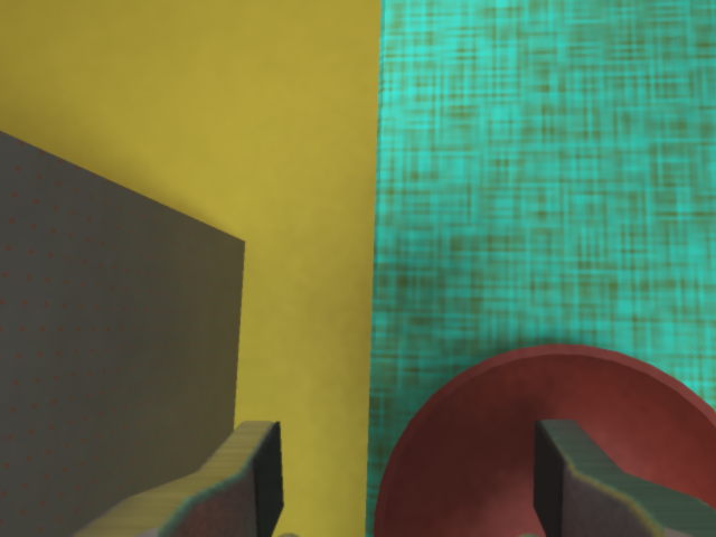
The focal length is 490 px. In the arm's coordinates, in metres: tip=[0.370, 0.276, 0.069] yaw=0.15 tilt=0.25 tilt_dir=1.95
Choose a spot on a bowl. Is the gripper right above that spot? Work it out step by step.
Bowl: pixel (491, 443)
Spot straight below the gripper: (411, 443)
Offset right in the image: about 0.026 m
Offset up in the image: about -0.005 m
Image right, in the arm's axes = (cos(yaw), sin(yaw)) = (cos(0.15), sin(0.15)) = (0.989, 0.149)
Image up, in the arm's axes = (-sin(yaw), cos(yaw)) = (-0.149, 0.989)
Move = offset right * image right + offset up * image up = 0.026 * (0.989, 0.149) + (-0.005) * (-0.149, 0.989) = (0.026, -0.001) m
New position = tip + move = (0.370, 0.276) + (0.026, -0.001) = (0.396, 0.275) m
Length of the move = sqrt(0.026^2 + (-0.001)^2) = 0.026 m
Lined up (within 0.02 m)? 0.026 >= 0.02, so no
